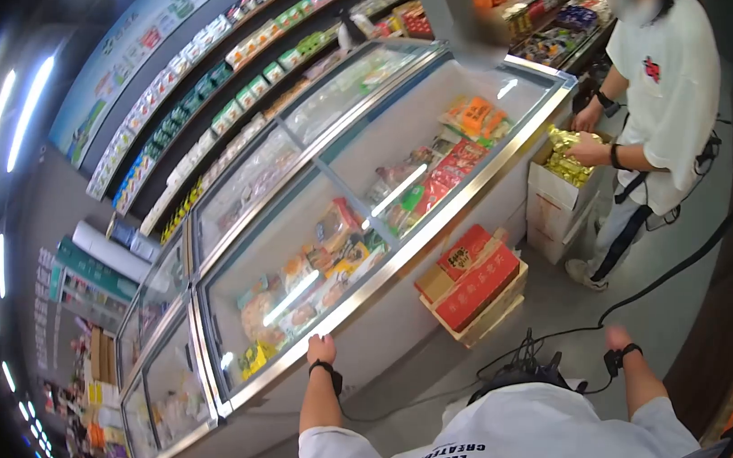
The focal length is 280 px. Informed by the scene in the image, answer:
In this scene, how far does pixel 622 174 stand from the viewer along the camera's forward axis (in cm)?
53.7

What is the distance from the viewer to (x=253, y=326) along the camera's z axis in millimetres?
1180

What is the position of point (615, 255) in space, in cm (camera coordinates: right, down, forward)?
(91.4, 11.1, 71.3)

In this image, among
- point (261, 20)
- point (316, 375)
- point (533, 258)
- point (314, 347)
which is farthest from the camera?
point (261, 20)

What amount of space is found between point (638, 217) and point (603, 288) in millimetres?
704

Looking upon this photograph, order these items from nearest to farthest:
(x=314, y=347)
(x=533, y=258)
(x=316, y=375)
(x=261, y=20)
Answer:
(x=316, y=375), (x=314, y=347), (x=533, y=258), (x=261, y=20)

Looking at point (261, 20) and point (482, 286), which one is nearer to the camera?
point (482, 286)

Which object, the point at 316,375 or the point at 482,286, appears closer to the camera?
the point at 316,375

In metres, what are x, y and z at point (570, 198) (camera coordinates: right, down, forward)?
(0.693, -0.101, 0.756)

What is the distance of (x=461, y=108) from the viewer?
1.304 metres

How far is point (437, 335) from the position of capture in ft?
4.162

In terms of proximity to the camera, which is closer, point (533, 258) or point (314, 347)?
point (314, 347)

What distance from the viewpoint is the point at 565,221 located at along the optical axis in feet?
2.929

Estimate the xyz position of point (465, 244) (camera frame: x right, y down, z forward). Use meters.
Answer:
(0.316, 0.050, 0.846)

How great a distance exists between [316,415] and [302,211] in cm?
135.3

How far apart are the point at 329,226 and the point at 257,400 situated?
86.6 cm

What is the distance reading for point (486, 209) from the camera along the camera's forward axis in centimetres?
88.5

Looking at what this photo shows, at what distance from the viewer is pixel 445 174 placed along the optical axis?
1.289 metres

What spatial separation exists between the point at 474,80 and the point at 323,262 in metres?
1.187

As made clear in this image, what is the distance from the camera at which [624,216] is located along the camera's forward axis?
0.564 meters

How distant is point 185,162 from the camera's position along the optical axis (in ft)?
9.388

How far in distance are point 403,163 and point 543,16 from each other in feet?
4.539

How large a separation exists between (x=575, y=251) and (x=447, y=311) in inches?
35.84
